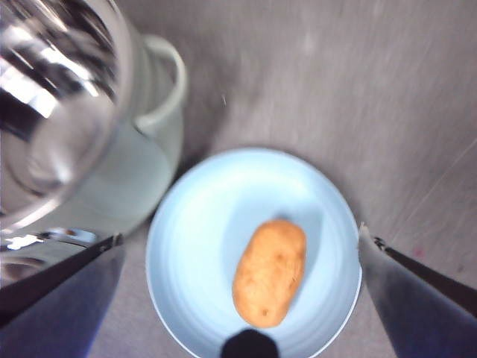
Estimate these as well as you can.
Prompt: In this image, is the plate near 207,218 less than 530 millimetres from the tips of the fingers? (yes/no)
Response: Yes

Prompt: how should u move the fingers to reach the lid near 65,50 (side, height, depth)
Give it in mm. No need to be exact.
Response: The fingertips need to go 179 millimetres to the left, 69 millimetres up and 247 millimetres forward.

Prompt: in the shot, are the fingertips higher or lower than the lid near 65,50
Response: The fingertips are lower in the shot.

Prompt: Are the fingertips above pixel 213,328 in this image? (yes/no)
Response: Yes.

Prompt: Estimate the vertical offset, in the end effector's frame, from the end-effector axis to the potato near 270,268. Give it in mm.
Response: The gripper's vertical error to the potato near 270,268, expressed in its own frame, is 96 millimetres down.

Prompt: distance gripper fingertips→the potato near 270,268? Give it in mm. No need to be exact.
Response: About 151 millimetres straight-line.

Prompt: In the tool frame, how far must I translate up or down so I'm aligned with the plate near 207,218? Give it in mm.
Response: The gripper's vertical error to the plate near 207,218, expressed in its own frame, is 92 millimetres down.

